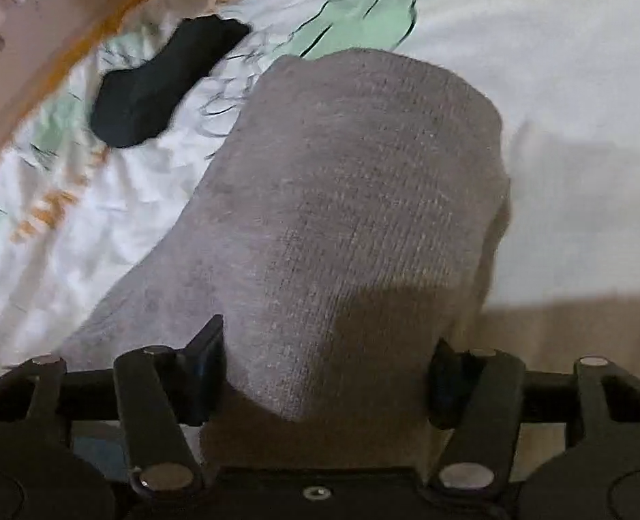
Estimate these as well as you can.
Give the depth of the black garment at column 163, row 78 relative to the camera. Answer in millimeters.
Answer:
approximately 623 mm
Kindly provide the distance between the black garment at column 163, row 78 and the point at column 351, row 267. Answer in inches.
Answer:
approximately 23.7 in
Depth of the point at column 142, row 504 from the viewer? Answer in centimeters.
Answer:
approximately 5.5 cm
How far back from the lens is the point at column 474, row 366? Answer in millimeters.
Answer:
approximately 99 mm
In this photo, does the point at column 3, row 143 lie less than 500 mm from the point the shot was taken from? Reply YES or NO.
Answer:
NO
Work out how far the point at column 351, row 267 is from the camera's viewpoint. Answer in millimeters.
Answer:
approximately 114 mm
